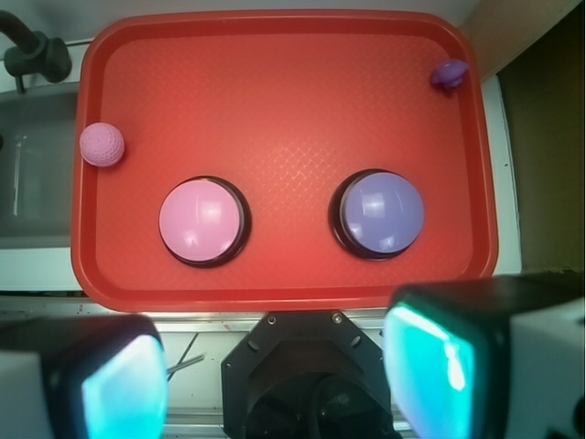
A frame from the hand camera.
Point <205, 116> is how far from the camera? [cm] 29 cm
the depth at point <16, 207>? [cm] 30 cm
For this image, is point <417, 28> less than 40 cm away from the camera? yes
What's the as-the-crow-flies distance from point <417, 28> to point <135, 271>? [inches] 14 in
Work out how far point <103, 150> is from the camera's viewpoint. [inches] 10 in
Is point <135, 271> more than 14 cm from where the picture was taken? yes
